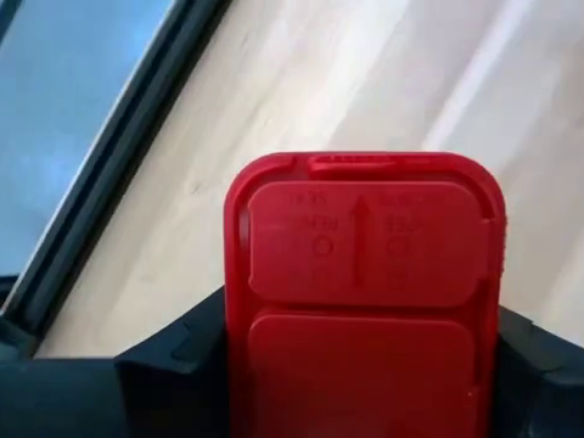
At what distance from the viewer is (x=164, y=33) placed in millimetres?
228

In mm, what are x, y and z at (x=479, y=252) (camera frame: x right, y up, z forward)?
(31, -6, 64)

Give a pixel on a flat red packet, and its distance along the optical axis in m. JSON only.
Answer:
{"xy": [364, 280], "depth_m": 0.066}

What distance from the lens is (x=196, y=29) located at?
230mm

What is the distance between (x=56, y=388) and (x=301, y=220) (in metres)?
0.04

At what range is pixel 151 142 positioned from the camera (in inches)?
9.51

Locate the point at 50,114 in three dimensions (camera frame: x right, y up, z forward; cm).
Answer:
(-76.8, 33.0, 124.4)

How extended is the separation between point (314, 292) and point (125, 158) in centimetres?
19.7

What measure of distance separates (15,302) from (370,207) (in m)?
0.25

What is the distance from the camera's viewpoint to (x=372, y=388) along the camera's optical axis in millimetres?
68

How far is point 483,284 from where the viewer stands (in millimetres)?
66

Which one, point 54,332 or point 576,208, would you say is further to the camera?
point 54,332

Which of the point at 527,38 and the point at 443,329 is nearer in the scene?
the point at 443,329

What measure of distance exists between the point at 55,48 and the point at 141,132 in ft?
4.35

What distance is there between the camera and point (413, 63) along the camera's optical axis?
216mm

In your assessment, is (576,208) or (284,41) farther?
(284,41)

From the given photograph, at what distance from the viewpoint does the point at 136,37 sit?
1.21 meters

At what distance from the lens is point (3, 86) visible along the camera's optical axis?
50.64 inches
